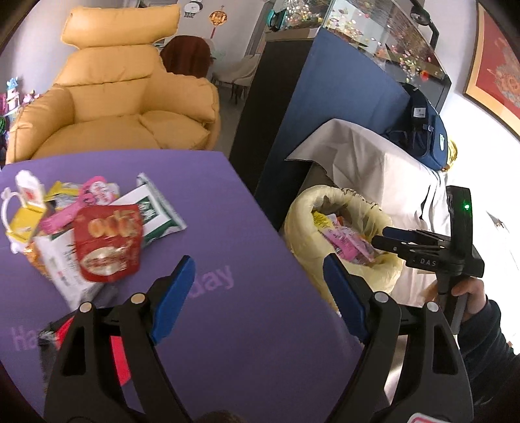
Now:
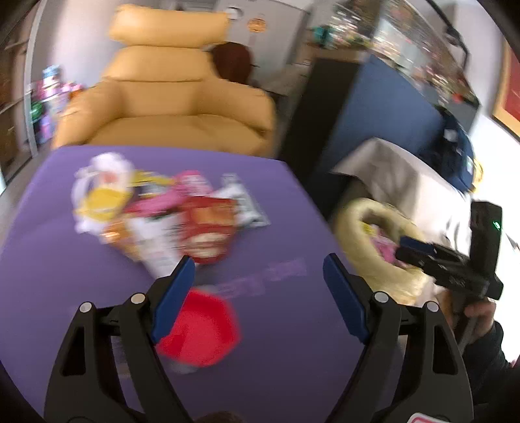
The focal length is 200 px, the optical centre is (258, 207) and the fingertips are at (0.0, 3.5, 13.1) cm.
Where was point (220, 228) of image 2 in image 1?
[123, 239]
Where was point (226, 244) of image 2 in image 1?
[127, 257]
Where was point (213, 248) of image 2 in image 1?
[114, 263]
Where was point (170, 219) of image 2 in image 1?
[70, 234]
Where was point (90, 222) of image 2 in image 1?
[16, 243]
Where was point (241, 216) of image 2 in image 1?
[154, 222]
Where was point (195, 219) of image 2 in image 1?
[90, 233]
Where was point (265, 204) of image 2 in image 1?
[184, 205]
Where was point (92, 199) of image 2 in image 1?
[15, 220]
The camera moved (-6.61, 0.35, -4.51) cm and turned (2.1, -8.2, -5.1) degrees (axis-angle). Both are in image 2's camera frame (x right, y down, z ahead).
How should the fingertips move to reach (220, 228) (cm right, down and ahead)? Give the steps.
In image 1: (123, 239)
Lens distortion: too large to triangulate
Estimated depth ~ 21.1 cm
Right of the camera = (x - centre x) * depth / focal length = (220 - 258) * 21.1 / 200 = -4.0 cm
Down from the camera = (y - centre y) * depth / focal length = (228 - 207) * 21.1 / 200 = 2.2 cm
Offset = (right, down, depth) - fingertips = (-4.0, 2.2, 21.1) - (0.0, 3.5, 13.1) = (-4.0, -1.3, 8.0) cm
Would closing now pinch that exact spot? no
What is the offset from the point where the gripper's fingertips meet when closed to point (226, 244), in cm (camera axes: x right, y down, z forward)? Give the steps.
In image 1: (127, 257)
Lens distortion: too large to triangulate
Estimated depth ~ 22.1 cm
Right of the camera = (x - centre x) * depth / focal length = (226 - 258) * 22.1 / 200 = -3.5 cm
Down from the camera = (y - centre y) * depth / focal length = (244 - 207) * 22.1 / 200 = 4.1 cm
Offset = (right, down, depth) - fingertips = (-3.5, 4.1, 22.1) - (0.0, 3.5, 13.1) = (-3.5, 0.6, 9.0) cm
Would closing now pinch that exact spot? no
